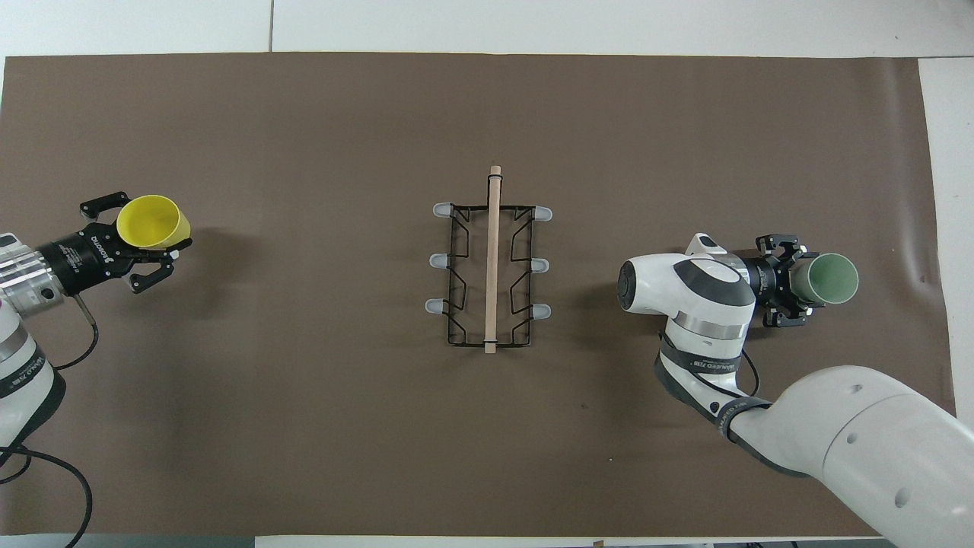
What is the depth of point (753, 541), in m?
0.810
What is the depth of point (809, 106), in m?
0.887
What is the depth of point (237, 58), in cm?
89.7
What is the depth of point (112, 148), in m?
0.884
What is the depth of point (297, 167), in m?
0.879
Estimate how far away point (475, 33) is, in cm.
91.1
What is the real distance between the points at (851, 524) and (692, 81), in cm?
75.7
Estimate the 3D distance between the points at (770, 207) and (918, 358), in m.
0.335
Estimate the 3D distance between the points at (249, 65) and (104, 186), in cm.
31.7
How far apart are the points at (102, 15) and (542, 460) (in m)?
1.078
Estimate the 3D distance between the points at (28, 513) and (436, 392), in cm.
65.3
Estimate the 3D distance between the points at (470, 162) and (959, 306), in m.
0.834
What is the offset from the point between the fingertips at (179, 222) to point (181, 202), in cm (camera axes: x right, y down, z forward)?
-4.4, -4.1, 8.1
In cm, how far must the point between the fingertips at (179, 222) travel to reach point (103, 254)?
11.7
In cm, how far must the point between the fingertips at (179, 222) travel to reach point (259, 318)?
18.8
